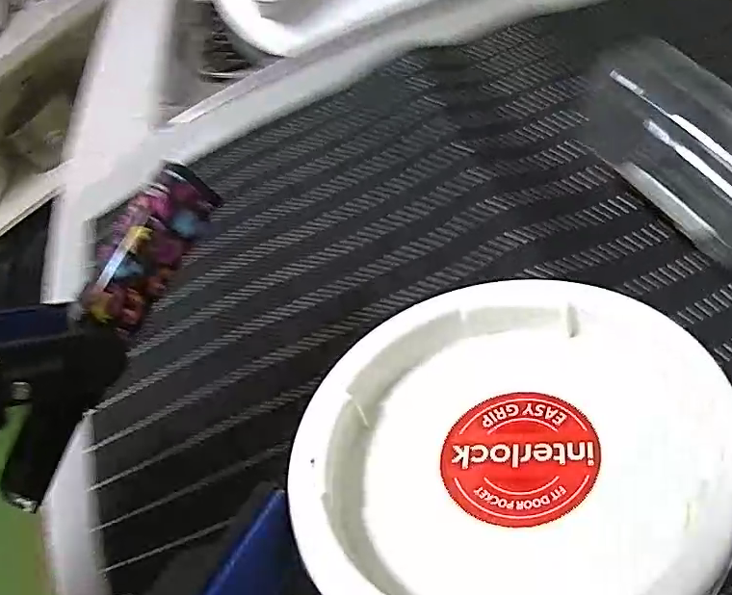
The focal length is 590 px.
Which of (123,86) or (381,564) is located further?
(123,86)

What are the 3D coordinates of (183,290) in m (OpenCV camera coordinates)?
(-0.095, -0.004, 0.296)

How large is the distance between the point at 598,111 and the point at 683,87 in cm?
3.4

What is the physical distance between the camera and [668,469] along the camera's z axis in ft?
0.319

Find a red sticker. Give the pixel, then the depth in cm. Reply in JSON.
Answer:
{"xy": [524, 458], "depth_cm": 11.0}

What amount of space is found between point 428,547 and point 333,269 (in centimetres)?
17.7

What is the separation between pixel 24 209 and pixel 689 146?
145.0cm

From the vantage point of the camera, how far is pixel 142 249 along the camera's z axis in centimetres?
18.4

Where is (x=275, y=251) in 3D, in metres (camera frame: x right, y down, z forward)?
(-0.044, -0.022, 0.287)

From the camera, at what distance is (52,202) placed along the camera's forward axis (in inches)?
52.70

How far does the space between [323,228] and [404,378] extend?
163 millimetres

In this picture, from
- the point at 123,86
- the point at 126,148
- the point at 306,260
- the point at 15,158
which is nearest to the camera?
the point at 306,260

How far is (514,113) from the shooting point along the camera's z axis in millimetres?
285

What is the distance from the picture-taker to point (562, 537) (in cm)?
9.7

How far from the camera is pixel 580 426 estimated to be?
11.1 cm

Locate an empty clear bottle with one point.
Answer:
(717, 179)

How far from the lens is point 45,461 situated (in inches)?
6.84

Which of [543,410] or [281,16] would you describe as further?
[281,16]

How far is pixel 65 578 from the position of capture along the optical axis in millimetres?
236
